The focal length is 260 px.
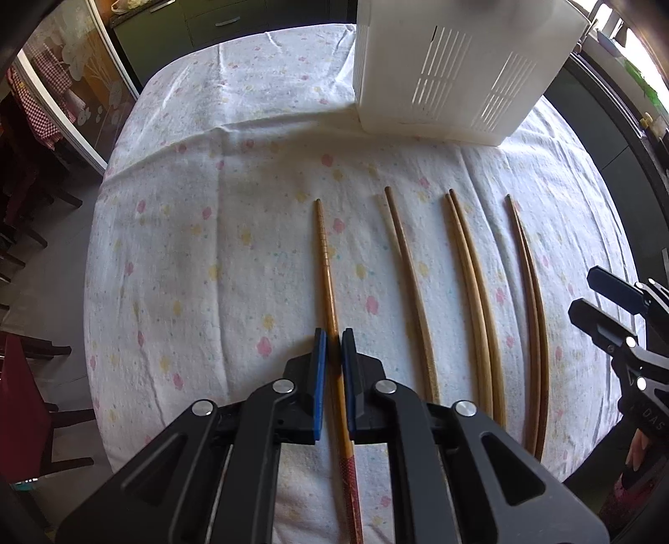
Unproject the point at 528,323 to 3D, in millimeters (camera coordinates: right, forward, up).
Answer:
(131, 133, -33)

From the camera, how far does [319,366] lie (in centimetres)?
9.1

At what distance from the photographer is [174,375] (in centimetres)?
12.0

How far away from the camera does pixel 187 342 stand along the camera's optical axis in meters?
0.126

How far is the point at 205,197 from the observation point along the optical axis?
151mm

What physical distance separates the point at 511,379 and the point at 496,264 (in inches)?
2.99

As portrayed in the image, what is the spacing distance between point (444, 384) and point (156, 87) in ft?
1.374

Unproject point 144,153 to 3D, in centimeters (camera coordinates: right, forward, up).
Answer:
(-16.7, 16.4, 10.7)

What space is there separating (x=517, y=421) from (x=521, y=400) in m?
0.015

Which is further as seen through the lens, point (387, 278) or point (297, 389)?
point (387, 278)

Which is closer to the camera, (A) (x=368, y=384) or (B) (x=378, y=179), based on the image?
(A) (x=368, y=384)

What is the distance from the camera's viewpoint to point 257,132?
16.6 cm

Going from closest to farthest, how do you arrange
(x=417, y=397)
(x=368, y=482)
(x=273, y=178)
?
(x=417, y=397) → (x=368, y=482) → (x=273, y=178)

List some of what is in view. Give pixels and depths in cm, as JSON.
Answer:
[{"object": "ridged chopstick", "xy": [326, 260], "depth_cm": 14.1}]

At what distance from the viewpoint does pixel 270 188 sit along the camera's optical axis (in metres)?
0.153

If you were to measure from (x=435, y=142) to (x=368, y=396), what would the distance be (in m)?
0.179

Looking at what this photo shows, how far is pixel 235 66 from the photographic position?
20.2 cm

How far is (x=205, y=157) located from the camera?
161 millimetres
